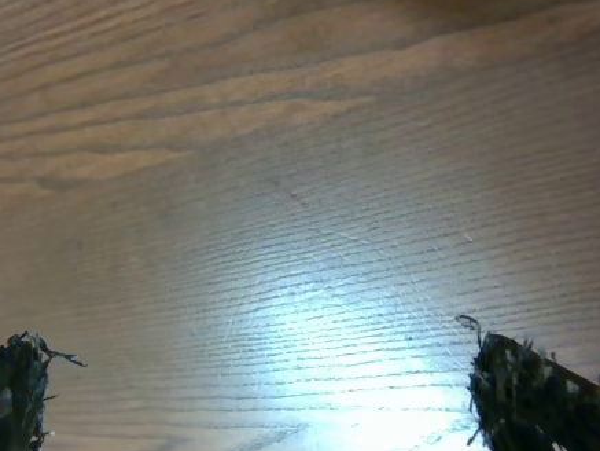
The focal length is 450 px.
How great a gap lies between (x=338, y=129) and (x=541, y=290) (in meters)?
0.13

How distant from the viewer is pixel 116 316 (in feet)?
0.92

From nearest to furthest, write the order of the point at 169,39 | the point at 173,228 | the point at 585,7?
the point at 585,7, the point at 169,39, the point at 173,228

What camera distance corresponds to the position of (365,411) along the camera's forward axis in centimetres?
27.0

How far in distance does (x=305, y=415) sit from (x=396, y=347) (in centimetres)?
7.2

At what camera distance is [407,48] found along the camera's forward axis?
0.729ft

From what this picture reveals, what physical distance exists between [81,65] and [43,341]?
0.19 m

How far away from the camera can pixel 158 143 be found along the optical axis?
0.818ft

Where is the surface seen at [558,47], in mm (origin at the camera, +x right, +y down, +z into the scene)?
(116, -81, 215)

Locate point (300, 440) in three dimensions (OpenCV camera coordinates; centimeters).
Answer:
(-0.1, 13.4, 28.1)

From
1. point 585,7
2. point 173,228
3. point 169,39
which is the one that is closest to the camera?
point 585,7

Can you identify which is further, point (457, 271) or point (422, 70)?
point (457, 271)

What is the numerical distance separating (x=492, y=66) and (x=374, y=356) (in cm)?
16.3

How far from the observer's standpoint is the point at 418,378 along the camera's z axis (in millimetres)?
261

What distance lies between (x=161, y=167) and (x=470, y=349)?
7.85 inches

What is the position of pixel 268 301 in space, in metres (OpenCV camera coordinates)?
(-0.019, 0.045, 0.263)

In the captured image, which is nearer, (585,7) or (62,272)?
(585,7)

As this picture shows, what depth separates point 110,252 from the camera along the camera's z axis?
269 mm

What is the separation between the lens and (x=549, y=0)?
211 millimetres

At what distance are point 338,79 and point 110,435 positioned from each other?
279mm

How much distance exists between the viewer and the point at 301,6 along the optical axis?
223 millimetres

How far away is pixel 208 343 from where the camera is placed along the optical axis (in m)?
0.28

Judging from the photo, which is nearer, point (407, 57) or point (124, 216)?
point (407, 57)
